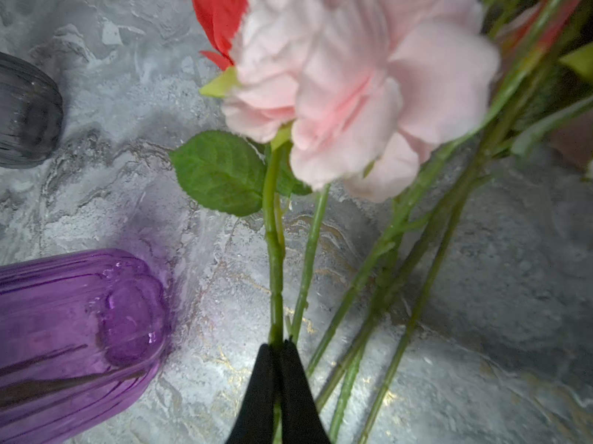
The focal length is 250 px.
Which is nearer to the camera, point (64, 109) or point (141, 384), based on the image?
point (141, 384)

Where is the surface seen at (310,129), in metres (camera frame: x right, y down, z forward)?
(0.003, -0.022, 0.063)

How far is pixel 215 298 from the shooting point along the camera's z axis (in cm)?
17.0

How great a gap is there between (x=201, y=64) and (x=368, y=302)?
0.197m

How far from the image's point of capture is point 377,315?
0.136 m

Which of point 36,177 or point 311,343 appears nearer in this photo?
point 311,343

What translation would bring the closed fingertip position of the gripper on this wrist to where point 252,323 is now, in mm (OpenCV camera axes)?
(-22, 12, 64)

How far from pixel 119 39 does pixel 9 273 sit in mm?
211

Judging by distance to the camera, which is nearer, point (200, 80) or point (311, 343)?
point (311, 343)

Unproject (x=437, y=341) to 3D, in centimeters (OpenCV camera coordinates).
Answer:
(6.8, 5.4, 12.7)

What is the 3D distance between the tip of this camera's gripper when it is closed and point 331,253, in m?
0.064

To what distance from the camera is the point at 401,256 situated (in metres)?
0.133

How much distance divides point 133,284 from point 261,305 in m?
0.101

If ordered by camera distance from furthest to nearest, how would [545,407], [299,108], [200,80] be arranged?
[200,80] → [545,407] → [299,108]

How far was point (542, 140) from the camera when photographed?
0.385 ft

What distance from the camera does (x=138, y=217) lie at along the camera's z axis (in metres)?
0.200

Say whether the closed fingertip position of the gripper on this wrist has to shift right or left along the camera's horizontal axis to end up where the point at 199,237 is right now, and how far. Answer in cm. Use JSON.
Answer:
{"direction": "left", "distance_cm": 6.6}

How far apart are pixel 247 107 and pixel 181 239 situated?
13.9 cm

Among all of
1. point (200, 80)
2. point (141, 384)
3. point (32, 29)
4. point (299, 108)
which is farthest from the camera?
point (32, 29)

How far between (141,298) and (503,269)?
218 mm

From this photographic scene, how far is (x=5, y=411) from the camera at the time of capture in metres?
0.106

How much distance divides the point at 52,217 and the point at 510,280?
14.67 inches

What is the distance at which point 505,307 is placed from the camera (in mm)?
120

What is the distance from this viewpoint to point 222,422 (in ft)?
0.539

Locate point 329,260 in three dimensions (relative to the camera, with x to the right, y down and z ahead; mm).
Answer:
(18, 20, 145)

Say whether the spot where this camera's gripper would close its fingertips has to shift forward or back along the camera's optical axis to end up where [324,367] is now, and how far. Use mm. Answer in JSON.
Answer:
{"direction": "forward", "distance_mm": 47}

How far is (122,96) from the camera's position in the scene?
21.5 centimetres
